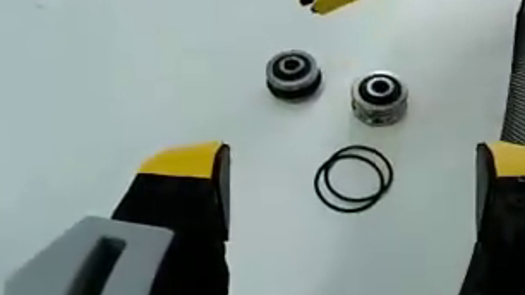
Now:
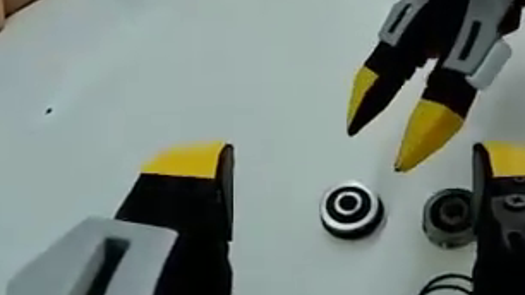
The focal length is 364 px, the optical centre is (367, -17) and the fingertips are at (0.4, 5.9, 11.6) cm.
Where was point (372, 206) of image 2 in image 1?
[311, 70]
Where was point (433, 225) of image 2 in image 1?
[361, 98]
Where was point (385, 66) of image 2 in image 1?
out of view
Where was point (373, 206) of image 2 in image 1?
[312, 71]
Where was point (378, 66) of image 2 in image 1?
out of view
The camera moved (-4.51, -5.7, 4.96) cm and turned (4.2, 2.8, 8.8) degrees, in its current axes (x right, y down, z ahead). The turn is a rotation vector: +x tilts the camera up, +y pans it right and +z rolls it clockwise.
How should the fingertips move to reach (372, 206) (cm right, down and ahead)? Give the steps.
Same point in image 1: (311, 70)
Lens distortion: too large to triangulate
Depth by eye ≈ 21.5 cm
Right of the camera ≈ 0.3 cm
Down from the camera ≈ 15.3 cm
Offset = (right, down, depth) − fingertips = (0.3, 15.3, 21.5) − (0.4, 5.9, 11.6) = (-0.1, 9.4, 9.9) cm
Between the fingers? no
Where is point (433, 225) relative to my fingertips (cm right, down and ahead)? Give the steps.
Same point in image 1: (361, 98)
Lens distortion: too large to triangulate
Depth by eye ≈ 19.5 cm
Right of the camera ≈ 4.2 cm
Down from the camera ≈ 15.7 cm
Offset = (right, down, depth) − fingertips = (4.2, 15.7, 19.5) − (0.4, 5.9, 11.6) = (3.8, 9.8, 7.9) cm
Between the fingers? no
